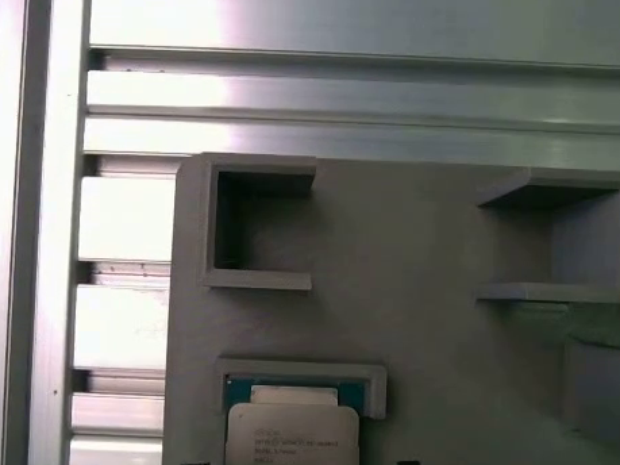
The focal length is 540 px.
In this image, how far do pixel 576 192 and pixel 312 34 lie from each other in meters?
0.11

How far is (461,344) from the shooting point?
0.630ft

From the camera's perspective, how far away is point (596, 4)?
0.21m

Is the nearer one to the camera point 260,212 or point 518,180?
point 518,180

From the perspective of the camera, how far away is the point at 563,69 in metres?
0.21

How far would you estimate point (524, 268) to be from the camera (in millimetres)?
196

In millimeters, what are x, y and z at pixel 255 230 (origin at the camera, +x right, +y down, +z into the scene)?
(-19, -1, 192)

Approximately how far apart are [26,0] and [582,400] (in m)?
0.25

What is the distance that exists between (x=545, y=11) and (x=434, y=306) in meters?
0.12

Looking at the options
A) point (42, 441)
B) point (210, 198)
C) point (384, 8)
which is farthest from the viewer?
point (384, 8)

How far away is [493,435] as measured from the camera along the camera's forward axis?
0.622 ft

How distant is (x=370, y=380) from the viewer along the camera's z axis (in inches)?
6.97

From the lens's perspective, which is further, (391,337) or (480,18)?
(480,18)

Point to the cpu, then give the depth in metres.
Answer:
[292,457], 0.168 metres

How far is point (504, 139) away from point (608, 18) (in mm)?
61

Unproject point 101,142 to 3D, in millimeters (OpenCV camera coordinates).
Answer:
(-78, -34, 198)

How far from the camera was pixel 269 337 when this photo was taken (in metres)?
0.19

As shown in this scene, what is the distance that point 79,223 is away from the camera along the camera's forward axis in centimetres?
19.5
